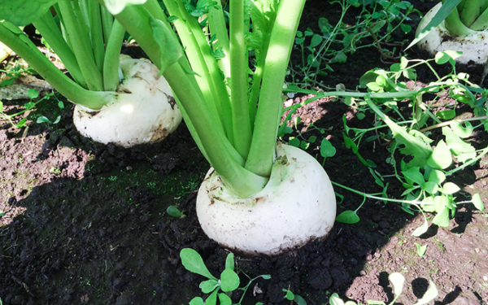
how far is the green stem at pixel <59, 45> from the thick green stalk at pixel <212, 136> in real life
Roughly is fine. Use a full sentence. The direct distance between the thick green stalk at pixel <212, 136> and the green stem at pixel <59, 45> works out to 21 cm.
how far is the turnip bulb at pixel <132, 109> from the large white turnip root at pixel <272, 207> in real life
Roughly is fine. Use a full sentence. The direct distance between the large white turnip root at pixel <272, 207> and the turnip bulb at pixel <132, 109> works out to 19 cm.
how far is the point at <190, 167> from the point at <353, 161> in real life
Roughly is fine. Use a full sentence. The direct distance between the point at <353, 161> and the point at <190, 167> works out to 15 cm.
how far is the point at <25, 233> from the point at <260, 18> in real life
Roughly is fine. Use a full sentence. The direct distance between the point at <260, 18> and the point at <25, 233> works out to 27 cm.
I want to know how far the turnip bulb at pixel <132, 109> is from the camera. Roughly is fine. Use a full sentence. Relative to the camera, the turnip bulb at pixel <132, 109> sits at a depth of 56 cm.
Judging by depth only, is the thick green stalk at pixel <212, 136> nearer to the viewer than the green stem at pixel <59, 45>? yes
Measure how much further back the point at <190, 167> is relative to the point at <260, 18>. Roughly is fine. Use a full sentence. The point at <190, 167> is farther from the camera than the point at <260, 18> by 15 cm.
